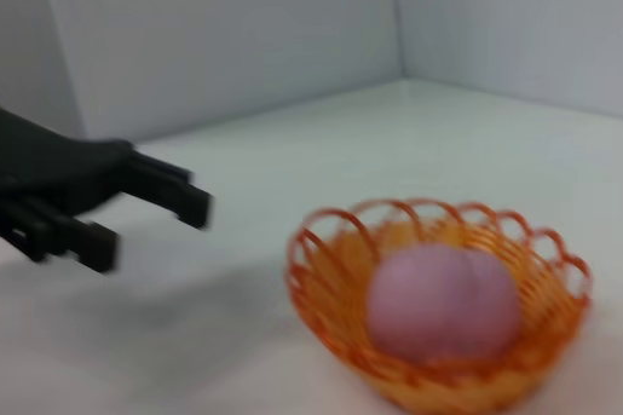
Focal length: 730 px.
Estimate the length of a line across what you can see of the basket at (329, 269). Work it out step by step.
True size ≈ 12.1 cm
Edges: (291, 298), (583, 320)
Size in the image = √((583 - 291)² + (320 - 298)²) = 293 px
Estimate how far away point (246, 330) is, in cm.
39.1
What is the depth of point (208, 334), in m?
0.39
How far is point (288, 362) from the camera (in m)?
0.35
